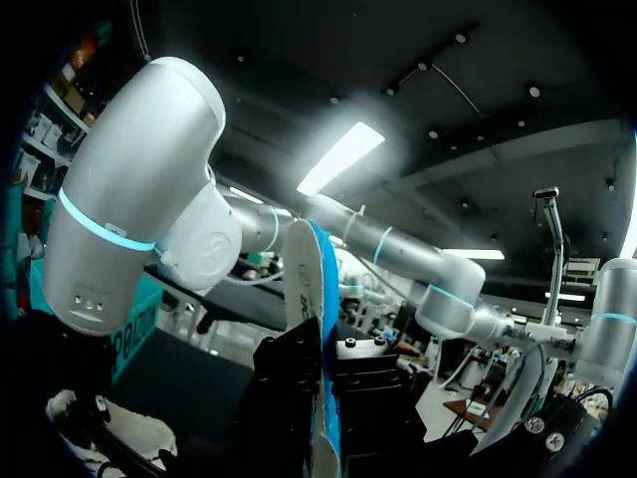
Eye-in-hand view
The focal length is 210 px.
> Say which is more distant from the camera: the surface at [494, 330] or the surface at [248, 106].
the surface at [248, 106]
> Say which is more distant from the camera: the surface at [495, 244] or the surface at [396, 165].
the surface at [495, 244]
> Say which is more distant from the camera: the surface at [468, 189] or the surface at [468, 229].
the surface at [468, 229]
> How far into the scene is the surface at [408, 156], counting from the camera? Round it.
232 cm
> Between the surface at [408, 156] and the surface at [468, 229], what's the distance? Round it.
186 cm
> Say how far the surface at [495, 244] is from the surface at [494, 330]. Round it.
376 cm
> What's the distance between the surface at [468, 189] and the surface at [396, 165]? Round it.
106 cm
